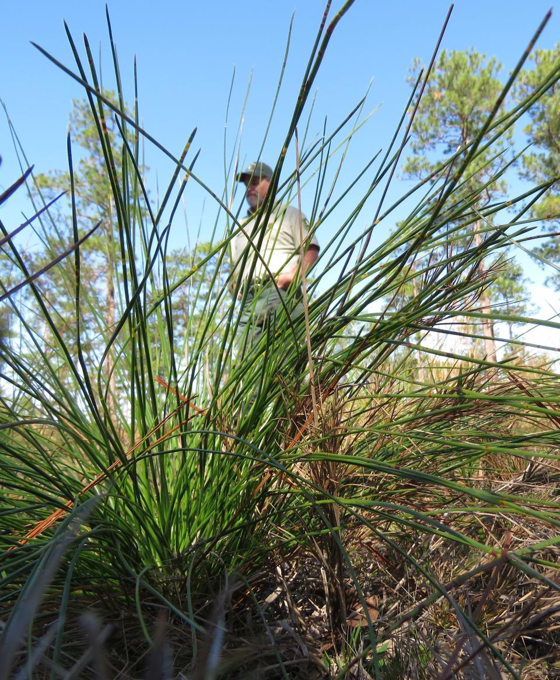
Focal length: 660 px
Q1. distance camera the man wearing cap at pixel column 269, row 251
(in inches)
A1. 129.9 inches.

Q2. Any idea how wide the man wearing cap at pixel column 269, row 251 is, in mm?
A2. 462 millimetres.

